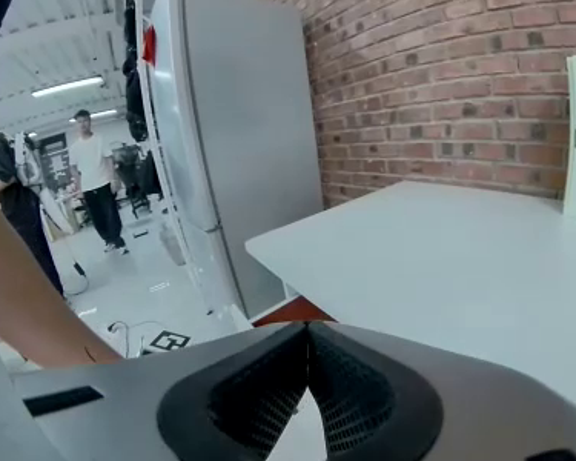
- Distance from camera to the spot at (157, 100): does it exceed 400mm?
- Yes.
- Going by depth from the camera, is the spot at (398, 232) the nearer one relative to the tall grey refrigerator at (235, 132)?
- Yes.
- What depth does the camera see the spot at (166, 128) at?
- 82cm.
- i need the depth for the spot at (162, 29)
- 56cm.
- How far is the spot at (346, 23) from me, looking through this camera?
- 66cm.
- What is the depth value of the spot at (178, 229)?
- 123cm.
